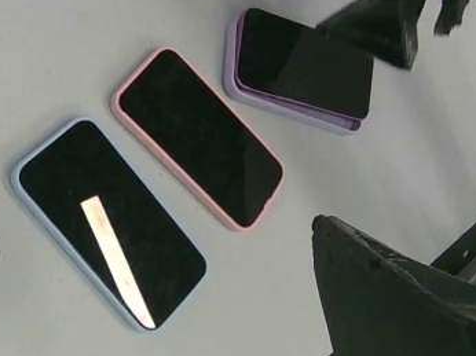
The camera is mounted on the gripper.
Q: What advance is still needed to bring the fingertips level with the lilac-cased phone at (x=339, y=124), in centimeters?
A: Measured along the approach axis, the fingertips are short of the lilac-cased phone at (x=339, y=124) by 26.3 cm.
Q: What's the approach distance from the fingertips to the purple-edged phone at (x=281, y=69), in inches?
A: Projected onto the approach axis, the distance from the fingertips to the purple-edged phone at (x=281, y=69) comes to 11.1 in.
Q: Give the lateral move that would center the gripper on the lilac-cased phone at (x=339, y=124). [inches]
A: With respect to the gripper tips, the lateral displacement of the lilac-cased phone at (x=339, y=124) is 6.7 in right.
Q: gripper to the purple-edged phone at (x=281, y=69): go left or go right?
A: To bring the tool in line with the purple-edged phone at (x=281, y=69), nudge it right.
